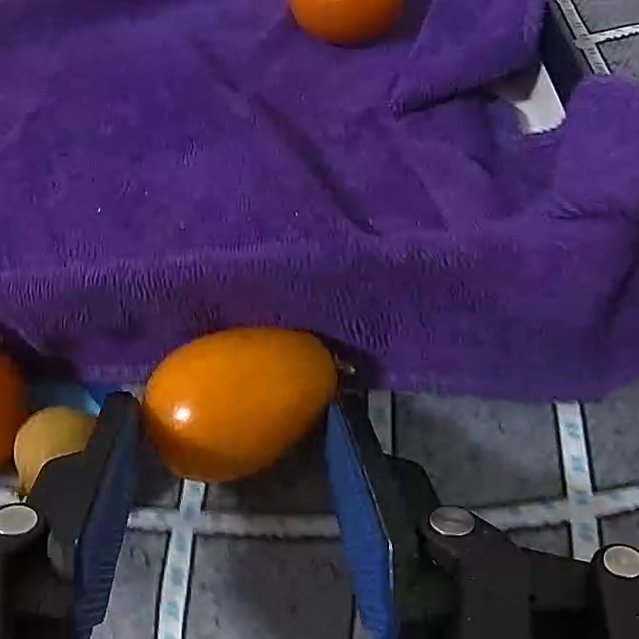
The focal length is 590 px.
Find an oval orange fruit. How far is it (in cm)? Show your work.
Location: (241, 415)
Opposite edges: (150, 430), (338, 371)
Size in the image = sqrt((338 - 150)**2 + (430 - 371)**2) = 197 px
Physical size ~ 4.0 cm
Distance from the camera = focal length * physical size / size in the image = 590 * 4.0 / 197 = 12.0 cm
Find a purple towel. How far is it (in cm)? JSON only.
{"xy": [222, 183], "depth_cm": 17.8}
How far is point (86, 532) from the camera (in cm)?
7.6
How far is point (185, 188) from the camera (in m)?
0.182
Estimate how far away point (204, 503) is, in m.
0.125
